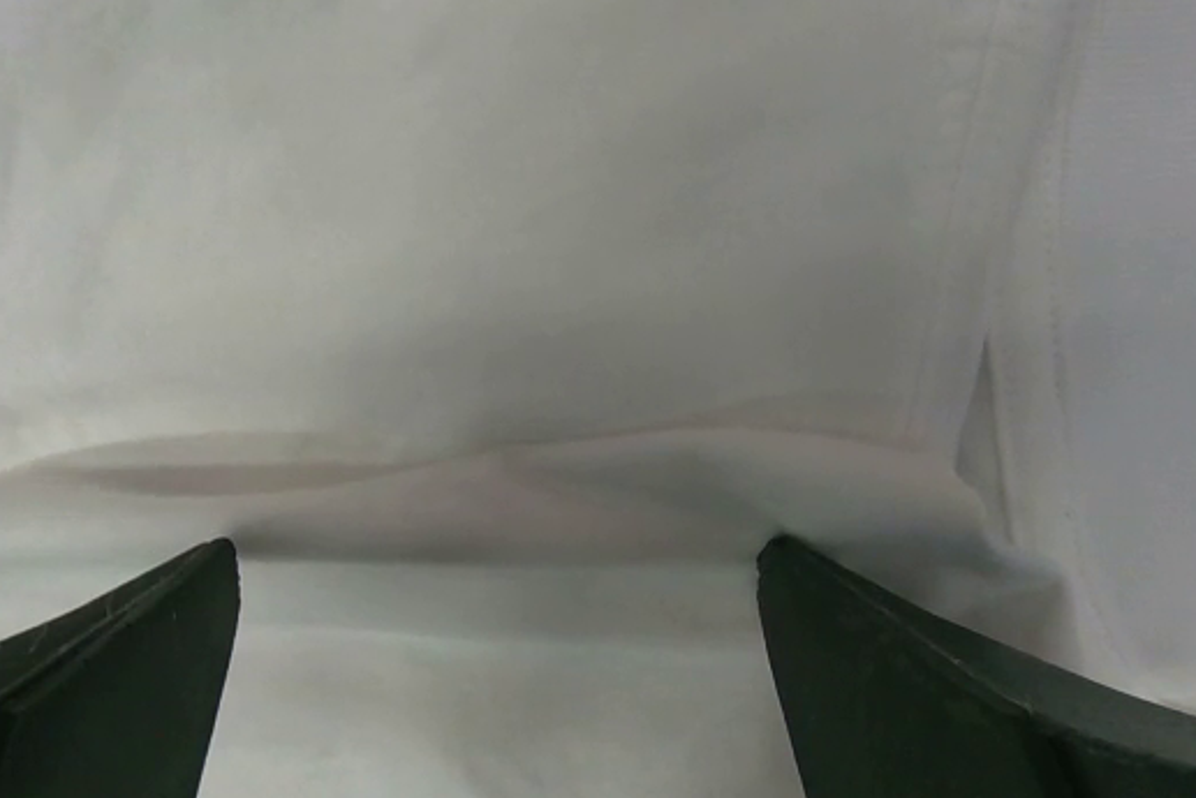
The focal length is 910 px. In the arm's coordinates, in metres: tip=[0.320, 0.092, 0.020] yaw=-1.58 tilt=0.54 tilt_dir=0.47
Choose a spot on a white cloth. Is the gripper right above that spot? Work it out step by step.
White cloth: pixel (496, 255)
Spot straight below the gripper: (510, 544)
Gap right in the image ≈ -0.004 m
Gap up in the image ≈ 0.047 m
Image right, in the arm's axes = (cos(yaw), sin(yaw)) = (cos(-1.58), sin(-1.58)) = (-0.009, -1.000)
Image up, in the arm's axes = (-sin(yaw), cos(yaw)) = (1.000, -0.009)
Move = gap right × image right + gap up × image up = -0.004 × (-0.009, -1.000) + 0.047 × (1.000, -0.009) = (0.047, 0.004) m
Target = tip + move = (0.320, 0.092) + (0.047, 0.004) = (0.367, 0.096) m
Distance to move = √(0.047² + 0.004²) = 0.047 m
Lined up (within 0.02 m)? 0.047 ≥ 0.02, so no
